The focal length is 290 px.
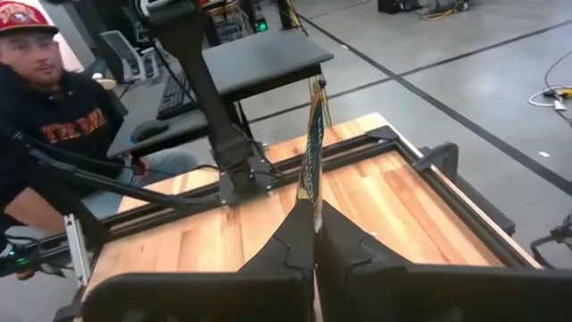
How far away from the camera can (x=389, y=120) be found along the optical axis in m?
2.292

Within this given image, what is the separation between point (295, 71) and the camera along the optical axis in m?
0.890

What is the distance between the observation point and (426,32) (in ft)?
11.627

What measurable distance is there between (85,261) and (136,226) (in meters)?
0.117

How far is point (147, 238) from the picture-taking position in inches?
25.81

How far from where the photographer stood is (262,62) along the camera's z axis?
98.1 cm

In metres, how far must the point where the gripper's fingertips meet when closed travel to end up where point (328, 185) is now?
0.540

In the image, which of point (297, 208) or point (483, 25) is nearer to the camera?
point (297, 208)

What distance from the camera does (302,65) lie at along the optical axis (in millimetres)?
886

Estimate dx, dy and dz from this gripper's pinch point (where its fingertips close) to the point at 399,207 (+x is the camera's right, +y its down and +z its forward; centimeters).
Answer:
(20.9, 6.6, 43.8)

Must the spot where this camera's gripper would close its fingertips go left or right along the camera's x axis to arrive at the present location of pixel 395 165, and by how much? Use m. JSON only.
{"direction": "right", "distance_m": 0.236}

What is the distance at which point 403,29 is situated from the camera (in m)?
3.844

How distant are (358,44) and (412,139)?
227.2 centimetres

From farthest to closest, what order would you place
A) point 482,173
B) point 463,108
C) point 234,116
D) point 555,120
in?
point 463,108 > point 555,120 > point 482,173 > point 234,116

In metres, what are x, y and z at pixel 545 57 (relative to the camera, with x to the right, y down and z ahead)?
(2.195, -0.876, 2.401)

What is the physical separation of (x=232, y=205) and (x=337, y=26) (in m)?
4.770

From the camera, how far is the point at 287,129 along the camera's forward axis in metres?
2.483

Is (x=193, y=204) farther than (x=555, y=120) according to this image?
No

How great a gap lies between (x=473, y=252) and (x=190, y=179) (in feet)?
2.144

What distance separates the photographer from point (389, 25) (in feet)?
13.424

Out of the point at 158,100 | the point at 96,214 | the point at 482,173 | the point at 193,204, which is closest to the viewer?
the point at 193,204

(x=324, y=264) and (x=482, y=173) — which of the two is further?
(x=482, y=173)

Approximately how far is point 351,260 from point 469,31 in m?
4.080

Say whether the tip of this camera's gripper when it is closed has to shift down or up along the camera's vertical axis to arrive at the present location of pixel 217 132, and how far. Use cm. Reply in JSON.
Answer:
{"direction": "up", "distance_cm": 7.7}

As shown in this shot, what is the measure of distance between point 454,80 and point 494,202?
1.439 metres

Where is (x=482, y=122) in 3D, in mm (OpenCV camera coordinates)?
(1371, -272, 1977)

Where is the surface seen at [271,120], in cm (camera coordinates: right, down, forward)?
(-11.2, -38.7, 266.6)
